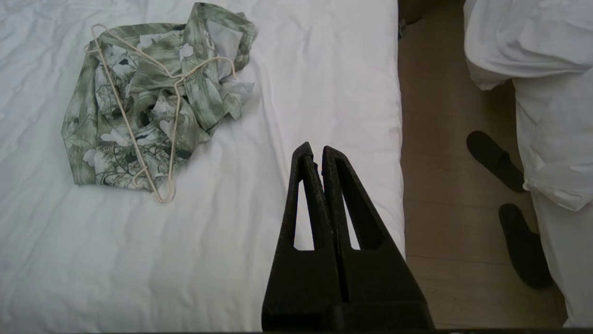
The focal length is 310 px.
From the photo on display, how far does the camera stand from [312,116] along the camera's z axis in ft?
1.91

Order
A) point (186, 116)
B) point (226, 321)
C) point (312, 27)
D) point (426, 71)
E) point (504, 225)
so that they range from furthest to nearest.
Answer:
point (426, 71) > point (504, 225) > point (312, 27) > point (186, 116) > point (226, 321)

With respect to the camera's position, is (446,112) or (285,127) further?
(446,112)

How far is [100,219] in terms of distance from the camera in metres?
0.50

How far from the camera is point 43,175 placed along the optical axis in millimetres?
530

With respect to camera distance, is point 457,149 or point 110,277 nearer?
point 110,277

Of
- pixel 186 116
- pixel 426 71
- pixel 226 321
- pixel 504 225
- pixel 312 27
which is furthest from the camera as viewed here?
pixel 426 71

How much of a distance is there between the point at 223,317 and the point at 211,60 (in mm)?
456

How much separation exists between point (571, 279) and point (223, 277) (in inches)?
30.51

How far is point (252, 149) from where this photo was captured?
0.55 meters

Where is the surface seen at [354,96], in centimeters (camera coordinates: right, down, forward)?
(11.5, -14.0, 60.6)

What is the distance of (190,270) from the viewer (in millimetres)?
465

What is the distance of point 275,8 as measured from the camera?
72.1 centimetres

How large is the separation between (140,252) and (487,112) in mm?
1433

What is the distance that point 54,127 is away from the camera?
57.5 cm

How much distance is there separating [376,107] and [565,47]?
1.736 feet

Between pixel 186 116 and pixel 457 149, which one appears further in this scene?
pixel 457 149

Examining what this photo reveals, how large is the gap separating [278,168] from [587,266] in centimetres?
69.6

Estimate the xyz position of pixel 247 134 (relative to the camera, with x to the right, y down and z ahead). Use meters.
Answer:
(-0.090, -0.060, 0.566)

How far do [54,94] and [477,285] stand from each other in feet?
4.27

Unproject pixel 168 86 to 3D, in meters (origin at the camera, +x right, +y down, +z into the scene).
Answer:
(-0.236, -0.149, 0.562)

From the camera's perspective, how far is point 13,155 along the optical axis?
54.7 cm

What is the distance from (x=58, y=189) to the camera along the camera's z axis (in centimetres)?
51.8
